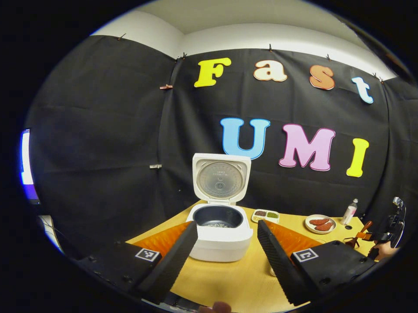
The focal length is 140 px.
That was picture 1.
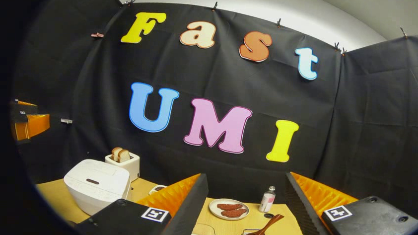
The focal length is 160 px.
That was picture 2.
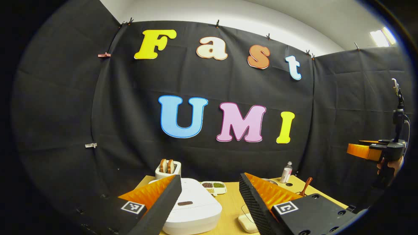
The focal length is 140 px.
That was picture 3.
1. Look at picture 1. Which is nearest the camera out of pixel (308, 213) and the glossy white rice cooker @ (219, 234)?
The glossy white rice cooker @ (219, 234).
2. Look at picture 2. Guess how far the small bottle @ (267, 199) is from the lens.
65.5 centimeters.
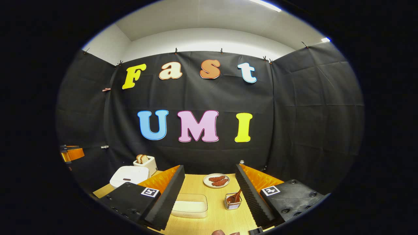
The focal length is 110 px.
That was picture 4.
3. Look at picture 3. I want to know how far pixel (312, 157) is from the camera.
90.2 centimeters.
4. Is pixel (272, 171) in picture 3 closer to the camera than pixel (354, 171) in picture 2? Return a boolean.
False
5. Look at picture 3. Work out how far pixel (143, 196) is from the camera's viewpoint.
8.5 centimeters.
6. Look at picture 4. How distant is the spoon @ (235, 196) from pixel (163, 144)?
78.3 centimeters.
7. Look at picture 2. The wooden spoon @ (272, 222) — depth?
41.1 centimeters.
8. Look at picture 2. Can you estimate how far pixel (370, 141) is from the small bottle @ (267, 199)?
71.2 centimeters.
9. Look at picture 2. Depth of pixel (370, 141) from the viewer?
55.4 centimeters.
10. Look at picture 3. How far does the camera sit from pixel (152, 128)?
85.2 centimeters.
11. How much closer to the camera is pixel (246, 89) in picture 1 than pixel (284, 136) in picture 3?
16.2 centimeters.
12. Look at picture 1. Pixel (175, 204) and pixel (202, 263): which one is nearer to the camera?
Pixel (202, 263).
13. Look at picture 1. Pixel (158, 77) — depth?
92.3 centimeters.
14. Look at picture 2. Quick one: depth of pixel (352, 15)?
105.0 centimeters.
